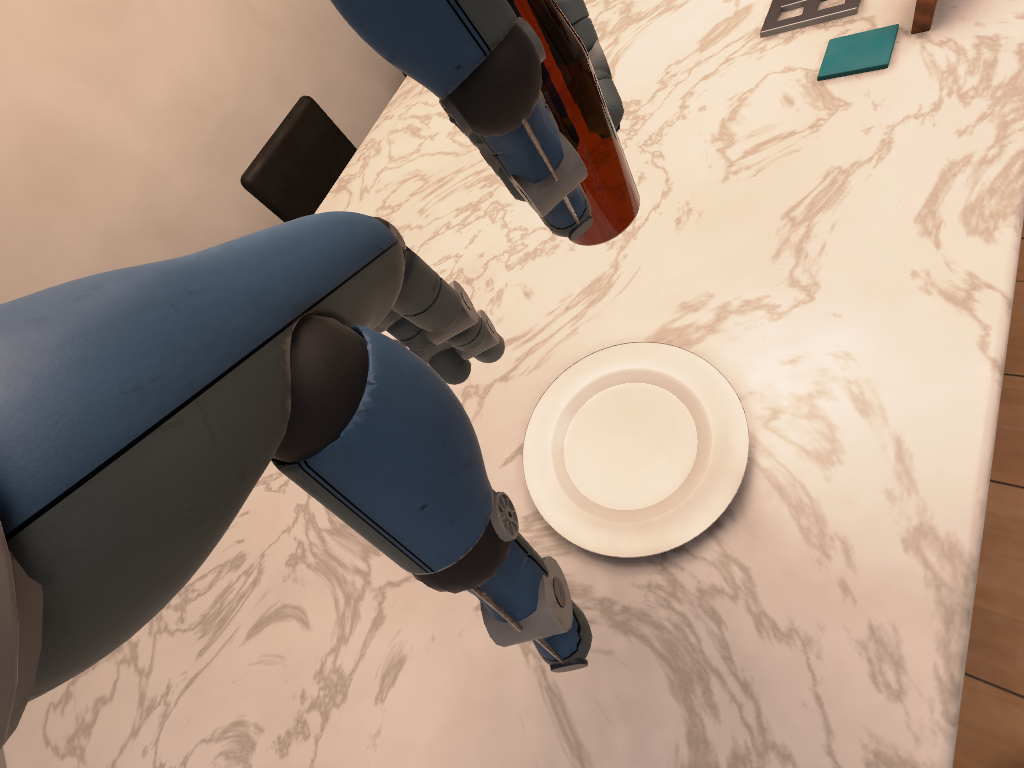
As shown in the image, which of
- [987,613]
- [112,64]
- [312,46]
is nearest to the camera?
[987,613]

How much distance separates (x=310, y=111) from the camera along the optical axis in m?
1.531

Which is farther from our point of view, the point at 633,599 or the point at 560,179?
the point at 633,599

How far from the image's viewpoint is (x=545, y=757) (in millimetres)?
438

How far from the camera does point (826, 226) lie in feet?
1.803

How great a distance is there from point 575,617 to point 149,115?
1977mm

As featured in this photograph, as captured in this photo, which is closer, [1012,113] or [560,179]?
[560,179]

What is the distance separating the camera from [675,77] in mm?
817

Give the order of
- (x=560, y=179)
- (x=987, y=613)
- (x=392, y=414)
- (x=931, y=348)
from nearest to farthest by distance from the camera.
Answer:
(x=392, y=414), (x=560, y=179), (x=931, y=348), (x=987, y=613)

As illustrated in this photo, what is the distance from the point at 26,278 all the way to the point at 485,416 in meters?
1.539

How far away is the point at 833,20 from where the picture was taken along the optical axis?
69.7 cm

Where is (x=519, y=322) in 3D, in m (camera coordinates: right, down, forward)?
(0.012, -0.097, 0.723)

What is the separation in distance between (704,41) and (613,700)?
1.023 meters

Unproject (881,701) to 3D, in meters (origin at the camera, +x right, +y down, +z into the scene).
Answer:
(0.281, 0.242, 0.350)

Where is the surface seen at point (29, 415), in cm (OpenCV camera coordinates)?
(-6.4, 0.4, 6.1)

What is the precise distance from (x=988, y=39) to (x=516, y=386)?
72.0 cm

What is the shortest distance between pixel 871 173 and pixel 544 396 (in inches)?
18.76

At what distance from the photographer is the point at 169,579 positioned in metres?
0.079

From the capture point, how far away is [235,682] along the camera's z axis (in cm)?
66.4

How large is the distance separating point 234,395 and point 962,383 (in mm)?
566

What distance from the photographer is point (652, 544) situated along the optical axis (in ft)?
1.521

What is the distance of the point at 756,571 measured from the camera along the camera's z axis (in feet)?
1.397

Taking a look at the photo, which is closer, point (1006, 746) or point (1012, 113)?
point (1012, 113)
